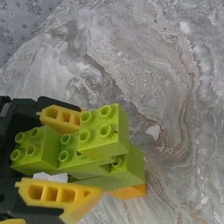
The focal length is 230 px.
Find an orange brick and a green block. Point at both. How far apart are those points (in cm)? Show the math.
Orange brick: at (130, 191), depth ≈ 24.5 cm
Green block: at (95, 147), depth ≈ 15.4 cm
Offset across the image ≈ 5.5 cm
Depth offset = 24.5 − 15.4 = 9.1 cm
Distance = √(offset across the image² + depth offset²) = √(5.5² + 9.1²) = 10.6 cm
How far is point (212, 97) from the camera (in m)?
0.27
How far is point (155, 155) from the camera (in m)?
0.27
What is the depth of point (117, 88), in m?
0.36
